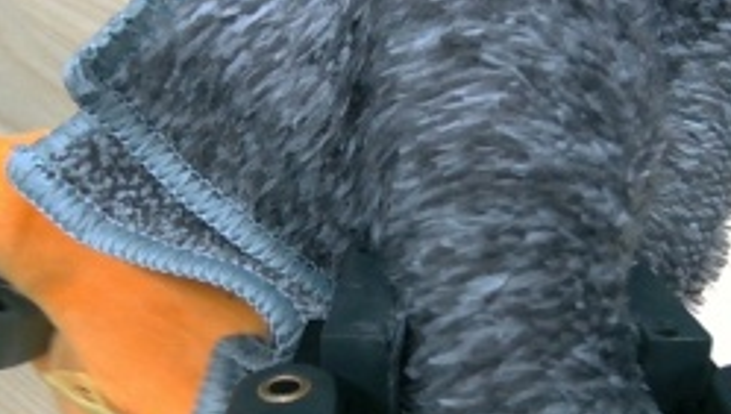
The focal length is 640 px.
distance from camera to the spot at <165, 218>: 9.5 centimeters
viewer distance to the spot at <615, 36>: 8.9 centimeters
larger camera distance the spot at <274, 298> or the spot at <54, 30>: the spot at <54, 30>
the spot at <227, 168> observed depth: 9.6 centimeters
